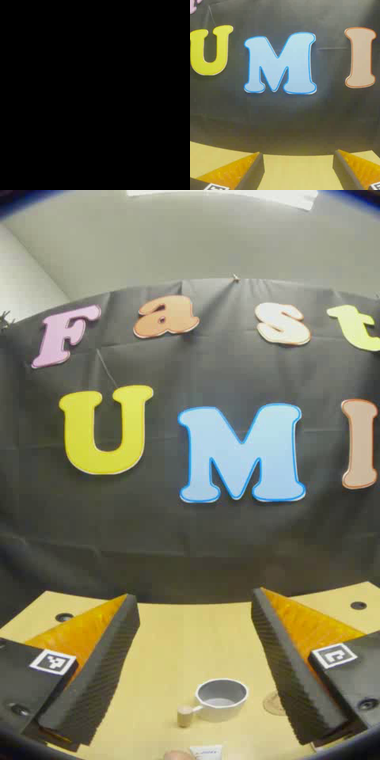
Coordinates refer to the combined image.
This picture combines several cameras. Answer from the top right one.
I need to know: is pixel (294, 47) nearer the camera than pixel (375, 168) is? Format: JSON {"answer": false}
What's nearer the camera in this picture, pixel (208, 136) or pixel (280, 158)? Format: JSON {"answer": "pixel (280, 158)"}
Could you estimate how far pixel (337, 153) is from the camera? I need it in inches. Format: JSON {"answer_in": 5.3}
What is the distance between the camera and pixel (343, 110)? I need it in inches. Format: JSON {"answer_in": 28.2}
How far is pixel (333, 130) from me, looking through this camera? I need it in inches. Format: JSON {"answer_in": 29.2}
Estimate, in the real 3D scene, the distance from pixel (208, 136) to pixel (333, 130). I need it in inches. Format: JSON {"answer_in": 28.4}
